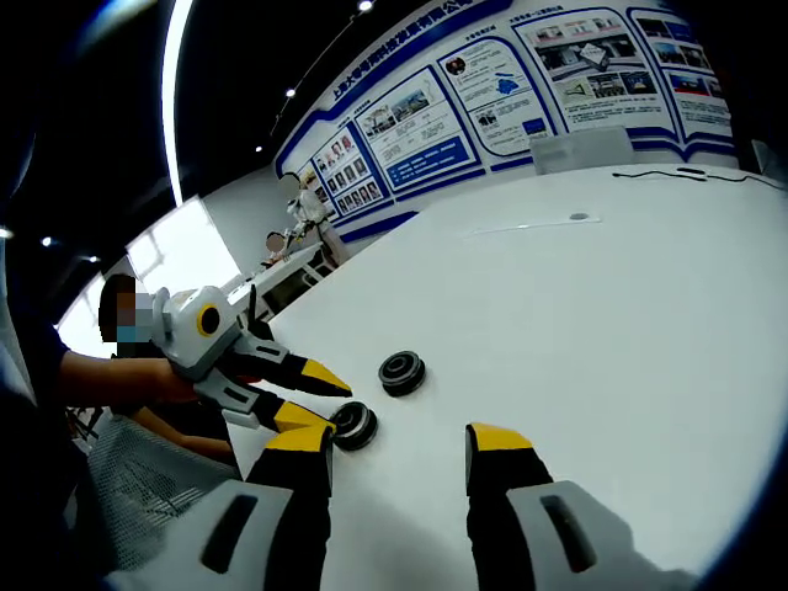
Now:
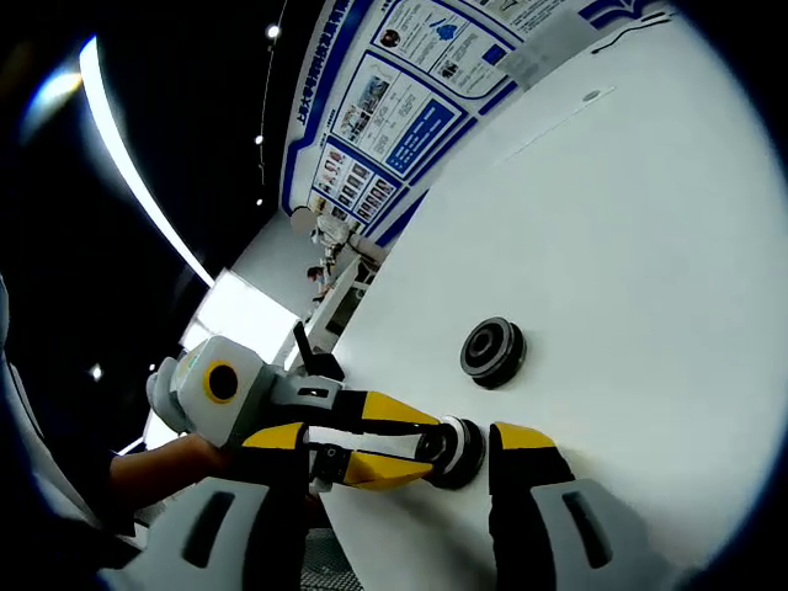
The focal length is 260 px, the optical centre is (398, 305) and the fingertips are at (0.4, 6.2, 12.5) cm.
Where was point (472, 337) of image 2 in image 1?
[392, 358]
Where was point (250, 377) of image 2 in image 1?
[227, 324]
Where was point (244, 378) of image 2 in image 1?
[223, 323]
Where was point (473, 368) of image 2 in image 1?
[385, 377]
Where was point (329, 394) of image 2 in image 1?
[280, 354]
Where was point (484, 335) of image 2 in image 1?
[400, 360]
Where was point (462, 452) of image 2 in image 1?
[360, 429]
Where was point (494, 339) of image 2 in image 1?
[406, 364]
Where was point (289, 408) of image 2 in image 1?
[248, 357]
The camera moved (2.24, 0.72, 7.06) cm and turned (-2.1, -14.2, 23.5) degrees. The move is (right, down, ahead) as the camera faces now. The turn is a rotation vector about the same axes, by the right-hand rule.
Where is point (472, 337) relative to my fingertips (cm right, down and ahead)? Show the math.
Same point in image 1: (392, 358)
Lens distortion: small
Corrected for the turn = (392, 358) rotated by (2.1, 14.2, -23.5) degrees = (476, 335)
Parallax in x = 476 - 472 = 4 px, too small to triangulate
Depth ≈ 16.6 cm
Right of the camera ≈ 4.8 cm
Down from the camera ≈ 2.2 cm
From the fingertips = (right, down, depth) - fingertips = (4.8, 2.2, 16.6) - (0.4, 6.2, 12.5) = (4.4, -4.0, 4.1) cm
Between the fingers? no
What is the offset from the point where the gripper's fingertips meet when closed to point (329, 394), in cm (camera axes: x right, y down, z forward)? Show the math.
Same point in image 1: (280, 354)
Lens distortion: too large to triangulate
Depth ≈ 16.2 cm
Right of the camera ≈ -4.6 cm
Down from the camera ≈ 6.0 cm
From the fingertips = (right, down, depth) - fingertips = (-4.6, 6.0, 16.2) - (0.4, 6.2, 12.5) = (-5.0, -0.2, 3.7) cm
Between the fingers? no
